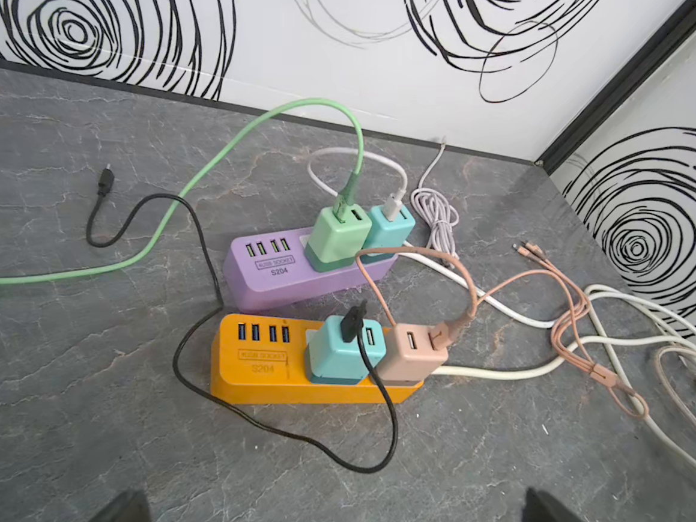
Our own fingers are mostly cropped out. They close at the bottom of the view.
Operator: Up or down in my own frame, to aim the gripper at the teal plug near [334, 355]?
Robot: down
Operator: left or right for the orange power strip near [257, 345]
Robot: left
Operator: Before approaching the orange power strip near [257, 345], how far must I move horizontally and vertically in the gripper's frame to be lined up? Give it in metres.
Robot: 0.051 left / 0.074 down
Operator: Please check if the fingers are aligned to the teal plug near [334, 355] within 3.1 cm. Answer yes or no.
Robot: No
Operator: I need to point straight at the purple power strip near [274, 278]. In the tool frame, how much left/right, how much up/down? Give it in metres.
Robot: 0.044 left / 0.052 down
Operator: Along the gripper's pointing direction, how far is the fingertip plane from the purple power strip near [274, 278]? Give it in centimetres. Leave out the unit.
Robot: 21.7
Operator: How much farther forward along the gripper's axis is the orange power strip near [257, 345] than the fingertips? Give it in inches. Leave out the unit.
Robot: 6.5
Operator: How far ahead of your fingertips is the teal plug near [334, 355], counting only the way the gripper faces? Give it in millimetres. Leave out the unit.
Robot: 140
